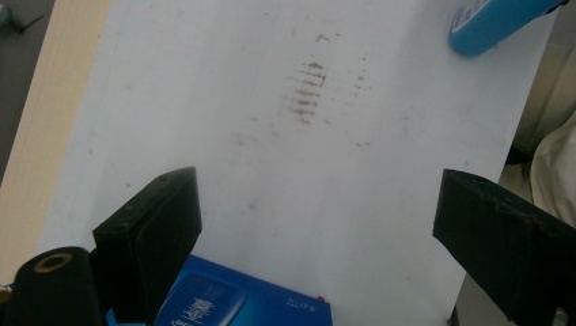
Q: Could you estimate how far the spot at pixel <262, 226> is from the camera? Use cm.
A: Somewhere near 36.1 cm.
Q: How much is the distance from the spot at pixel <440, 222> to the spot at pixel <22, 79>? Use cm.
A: I'd say 148.4 cm.
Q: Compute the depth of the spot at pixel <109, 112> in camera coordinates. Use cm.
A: 37.3 cm from the camera.
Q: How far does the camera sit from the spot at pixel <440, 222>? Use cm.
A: 9.2 cm or so.
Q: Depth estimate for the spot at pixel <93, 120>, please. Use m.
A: It's 0.376 m away.
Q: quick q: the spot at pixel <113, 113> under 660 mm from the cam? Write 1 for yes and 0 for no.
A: 1
